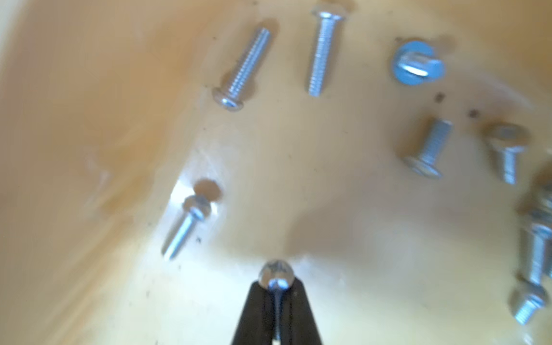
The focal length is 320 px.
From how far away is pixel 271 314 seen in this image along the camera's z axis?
0.09m

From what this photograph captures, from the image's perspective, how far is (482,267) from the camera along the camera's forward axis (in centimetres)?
11.7

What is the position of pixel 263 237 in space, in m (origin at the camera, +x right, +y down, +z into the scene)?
(-0.004, 0.019, 0.111)

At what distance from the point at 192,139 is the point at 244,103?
1.9 centimetres

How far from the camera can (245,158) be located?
10.1 centimetres

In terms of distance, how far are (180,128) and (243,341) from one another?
0.181 ft

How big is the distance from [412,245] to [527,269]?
0.04 m

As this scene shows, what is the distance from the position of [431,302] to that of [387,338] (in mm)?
20

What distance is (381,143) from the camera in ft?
0.33

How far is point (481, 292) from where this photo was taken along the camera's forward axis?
121mm

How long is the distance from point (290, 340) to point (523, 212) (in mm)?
85

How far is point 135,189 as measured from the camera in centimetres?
10.3

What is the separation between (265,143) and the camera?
0.323 ft

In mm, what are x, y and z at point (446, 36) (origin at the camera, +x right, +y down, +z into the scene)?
(48, -36, 88)

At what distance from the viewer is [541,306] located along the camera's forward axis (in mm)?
122

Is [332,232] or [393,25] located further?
[332,232]

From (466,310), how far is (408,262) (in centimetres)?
2.8

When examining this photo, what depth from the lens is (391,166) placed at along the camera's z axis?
0.340 feet

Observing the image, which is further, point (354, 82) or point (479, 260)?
point (479, 260)

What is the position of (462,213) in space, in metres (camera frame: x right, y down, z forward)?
(0.060, 0.011, 0.110)

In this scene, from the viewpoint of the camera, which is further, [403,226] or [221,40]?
[403,226]
